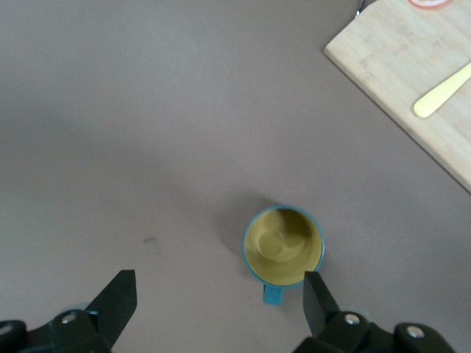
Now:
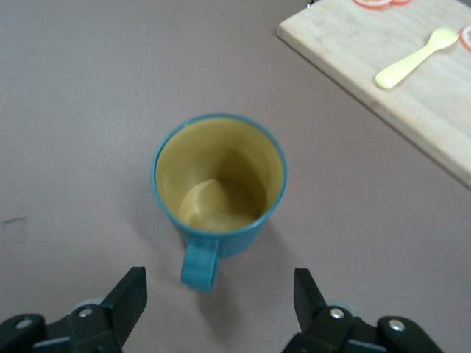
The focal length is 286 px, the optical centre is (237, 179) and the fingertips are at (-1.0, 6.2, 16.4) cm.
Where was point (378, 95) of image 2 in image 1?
[414, 124]
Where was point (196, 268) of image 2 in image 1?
[271, 297]
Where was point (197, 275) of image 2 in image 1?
[272, 299]
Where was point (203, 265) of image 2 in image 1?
[275, 296]
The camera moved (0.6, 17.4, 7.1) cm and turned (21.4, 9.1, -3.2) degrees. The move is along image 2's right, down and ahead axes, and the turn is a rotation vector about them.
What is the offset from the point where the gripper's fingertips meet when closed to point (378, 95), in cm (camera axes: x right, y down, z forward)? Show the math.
In image 1: (414, 124)
Lens distortion: small
Corrected for the turn = (414, 124) rotated by (-21.4, -9.1, 3.2) degrees = (356, 240)
Shift in y = 240 - 95 = 145 px
Pixels from centre = 240 - 179 = 61 px
Depth = (focal length · move down - pixels from centre · move ahead) / shift = (286 · 17.4 - 61 · 7.1) / 145 = (4976.4 - 433.1) / 145 = 4543.3 / 145 = 31.3 cm
Right of the camera = (x - centre x) · depth / focal length = (378 - 237) · 31.3 / 286 = 15.4 cm
Down from the camera = (y - centre y) · depth / focal length = (95 - 179) · 31.3 / 286 = -9.2 cm
Offset = (right, down, depth) - fingertips = (15.4, -9.2, 31.3) - (-1.0, 6.2, 16.4) = (16.4, -15.4, 14.9) cm
Between the fingers? no
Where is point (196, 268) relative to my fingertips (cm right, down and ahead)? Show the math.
In image 1: (271, 297)
Lens distortion: small
Corrected for the turn = (271, 297) rotated by (-21.4, -9.1, 3.2) degrees = (216, 453)
Shift in y = 453 - 268 = 185 px
Pixels from centre = 453 - 179 = 274 px
Depth = (focal length · move down - pixels from centre · move ahead) / shift = (286 · 17.4 - 274 · 7.1) / 185 = (4976.4 - 1945.4) / 185 = 3031 / 185 = 16.4 cm
Right of the camera = (x - centre x) · depth / focal length = (196 - 237) · 16.4 / 286 = -2.4 cm
Down from the camera = (y - centre y) · depth / focal length = (268 - 179) · 16.4 / 286 = 5.1 cm
Offset = (right, down, depth) - fingertips = (-2.4, 5.1, 16.4) - (-1.0, 6.2, 16.4) = (-1.4, -1.1, 0.0) cm
Between the fingers? maybe
